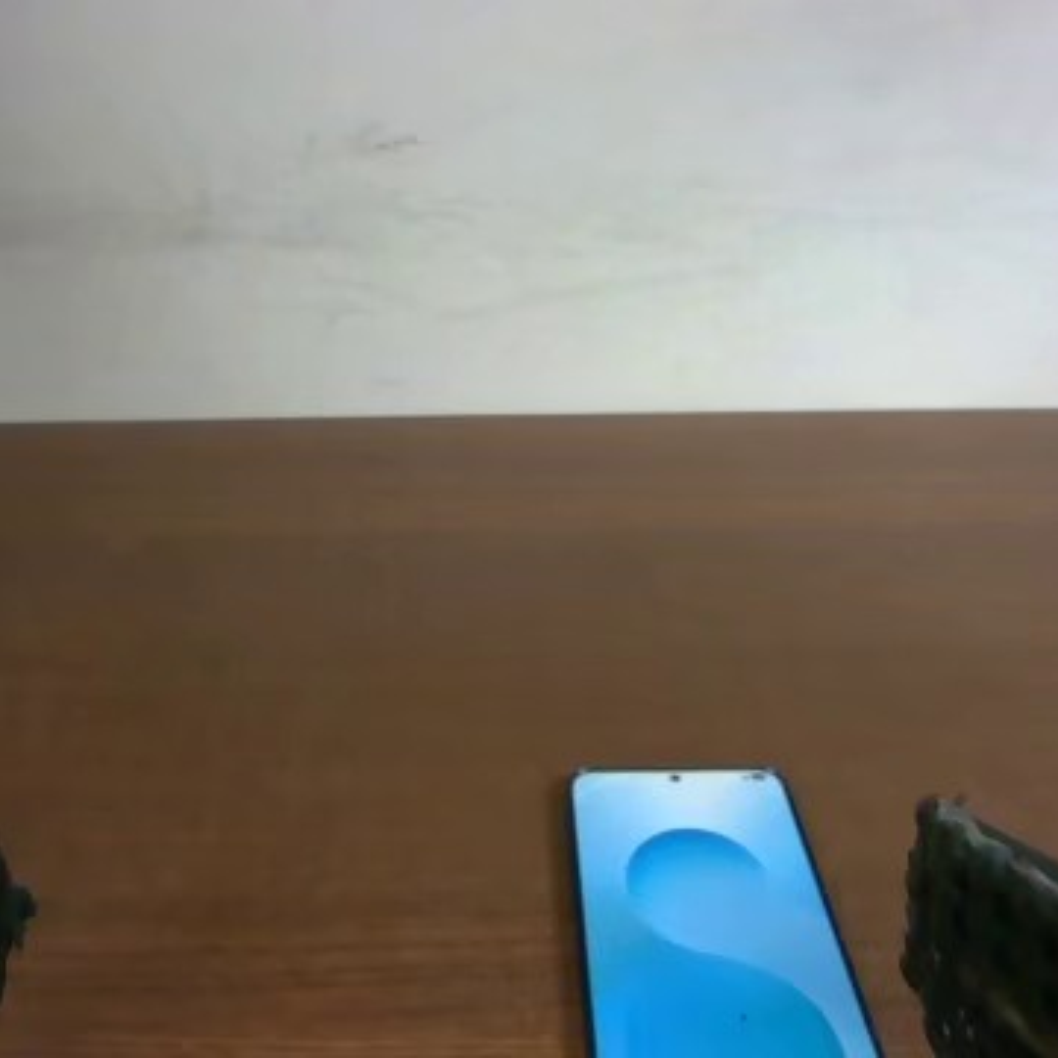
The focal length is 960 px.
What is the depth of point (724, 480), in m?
0.542
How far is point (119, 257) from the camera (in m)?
0.578
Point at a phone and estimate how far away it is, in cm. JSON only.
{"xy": [721, 983], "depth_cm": 26.3}
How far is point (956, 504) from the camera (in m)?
0.513
